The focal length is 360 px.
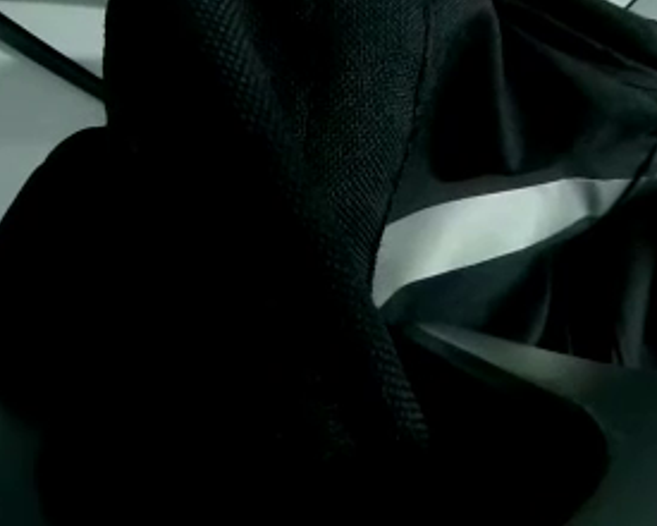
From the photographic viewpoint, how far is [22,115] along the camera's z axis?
0.489ft

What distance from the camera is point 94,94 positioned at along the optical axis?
0.175 m

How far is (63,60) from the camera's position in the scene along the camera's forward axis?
163mm

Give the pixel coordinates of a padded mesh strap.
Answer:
(285,142)

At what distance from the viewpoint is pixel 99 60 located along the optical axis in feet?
0.623

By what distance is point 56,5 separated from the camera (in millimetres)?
179

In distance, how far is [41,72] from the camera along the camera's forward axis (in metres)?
0.159

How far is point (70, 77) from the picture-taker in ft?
0.547

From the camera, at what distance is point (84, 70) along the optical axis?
0.171 meters
